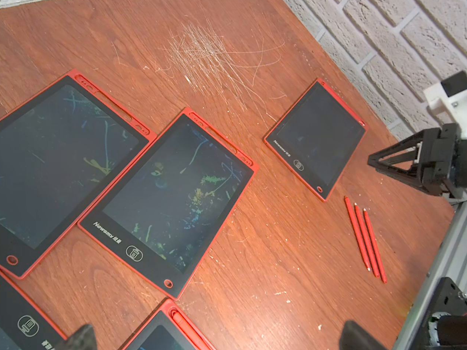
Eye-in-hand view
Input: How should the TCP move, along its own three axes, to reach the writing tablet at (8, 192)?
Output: Move 23.4 cm left, 3.9 cm down and 18.0 cm forward.
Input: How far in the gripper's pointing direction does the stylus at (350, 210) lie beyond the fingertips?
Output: Something like 29.8 cm.
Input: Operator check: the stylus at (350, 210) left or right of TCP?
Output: Right, I think.
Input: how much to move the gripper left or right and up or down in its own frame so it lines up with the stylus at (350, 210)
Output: Aligning the claw with the stylus at (350, 210) in the end effector's frame takes 22.0 cm right and 13.5 cm down.
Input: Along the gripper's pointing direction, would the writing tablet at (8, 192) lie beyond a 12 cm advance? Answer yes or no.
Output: Yes
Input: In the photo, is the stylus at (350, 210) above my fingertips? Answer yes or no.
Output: Yes.
